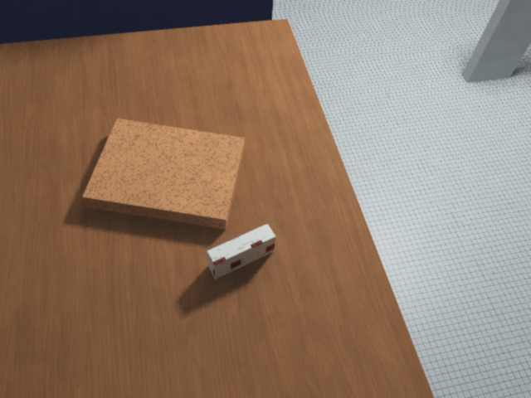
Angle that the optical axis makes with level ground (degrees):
56
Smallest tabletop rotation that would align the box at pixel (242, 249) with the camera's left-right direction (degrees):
29
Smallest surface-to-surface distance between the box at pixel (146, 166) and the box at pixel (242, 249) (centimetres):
4
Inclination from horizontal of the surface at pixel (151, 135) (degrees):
0
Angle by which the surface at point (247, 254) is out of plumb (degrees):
1
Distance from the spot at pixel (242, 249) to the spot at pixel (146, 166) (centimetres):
21
